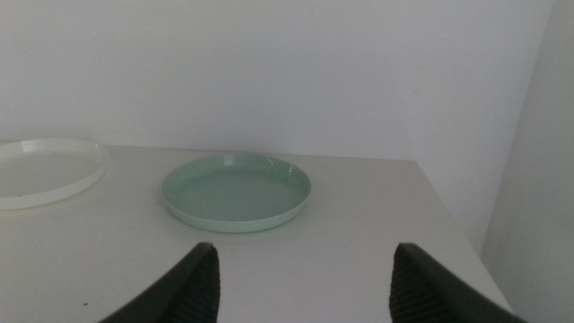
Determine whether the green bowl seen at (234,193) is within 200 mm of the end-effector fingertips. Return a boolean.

false

